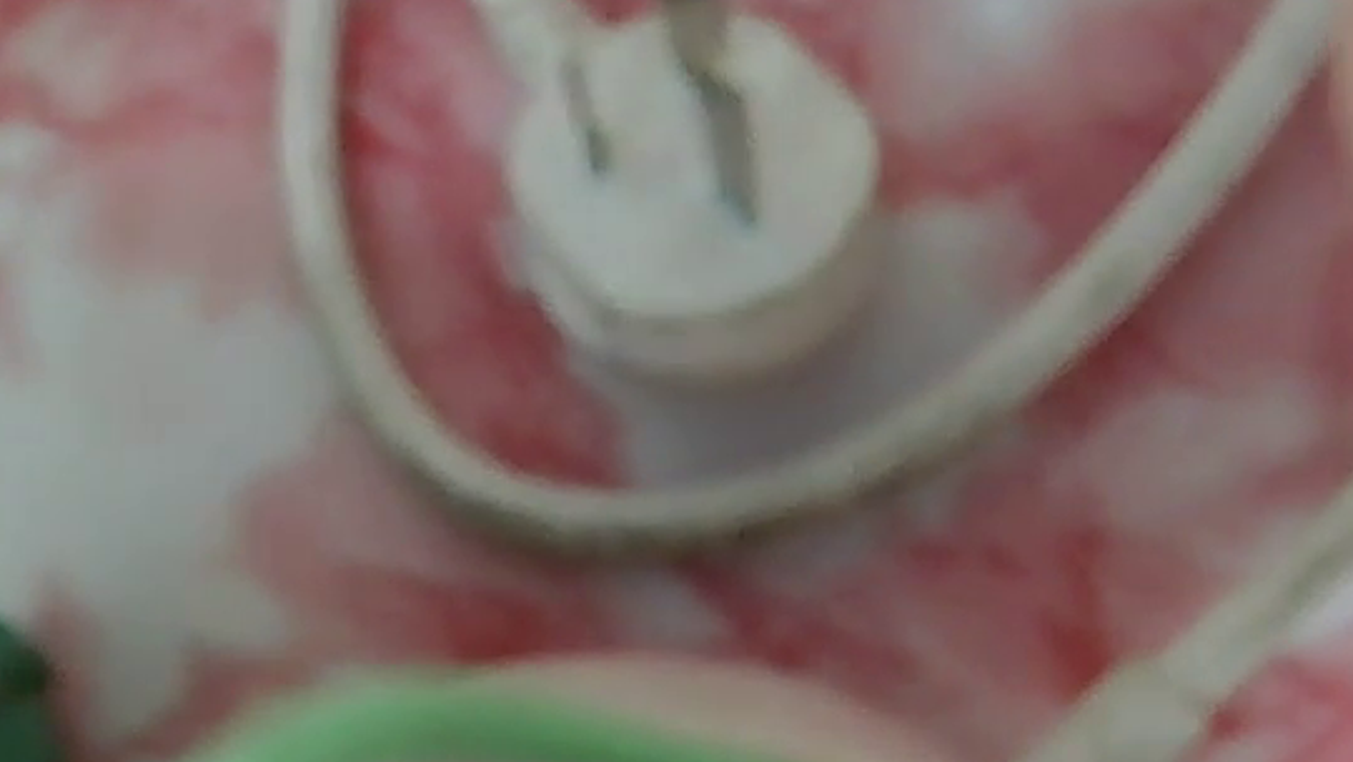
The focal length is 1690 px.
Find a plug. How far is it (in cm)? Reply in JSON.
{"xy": [692, 164], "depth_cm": 15.9}
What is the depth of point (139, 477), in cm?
20.8
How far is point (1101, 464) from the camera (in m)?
0.159
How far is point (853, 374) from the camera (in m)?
0.172
